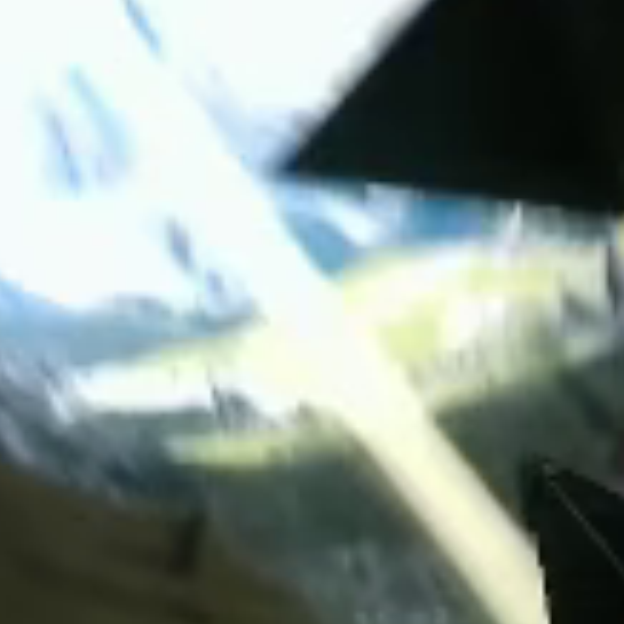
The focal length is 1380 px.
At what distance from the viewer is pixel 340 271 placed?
1.603 ft

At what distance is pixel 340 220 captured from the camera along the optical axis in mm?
501

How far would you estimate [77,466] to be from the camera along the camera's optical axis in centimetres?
39.8

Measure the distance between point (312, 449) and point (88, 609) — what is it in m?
0.103

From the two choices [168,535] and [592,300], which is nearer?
[168,535]

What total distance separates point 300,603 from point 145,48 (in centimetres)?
20.5

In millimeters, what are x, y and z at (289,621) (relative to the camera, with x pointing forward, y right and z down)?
(402, -7, 90)

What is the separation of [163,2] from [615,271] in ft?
0.690

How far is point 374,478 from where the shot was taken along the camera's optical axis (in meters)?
0.452

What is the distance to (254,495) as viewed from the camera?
424 mm

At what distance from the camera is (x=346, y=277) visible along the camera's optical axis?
489mm

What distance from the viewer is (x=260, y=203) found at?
48.4 centimetres

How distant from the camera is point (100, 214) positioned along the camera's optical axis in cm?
44.5

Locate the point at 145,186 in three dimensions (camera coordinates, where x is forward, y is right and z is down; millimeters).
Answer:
(461, -56, -42)

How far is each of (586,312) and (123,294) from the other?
19.9 centimetres

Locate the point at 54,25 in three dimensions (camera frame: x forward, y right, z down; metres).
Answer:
(0.472, -0.090, -0.100)

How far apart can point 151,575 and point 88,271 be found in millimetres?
103

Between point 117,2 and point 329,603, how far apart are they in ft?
0.741

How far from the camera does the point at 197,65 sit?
1.633 feet
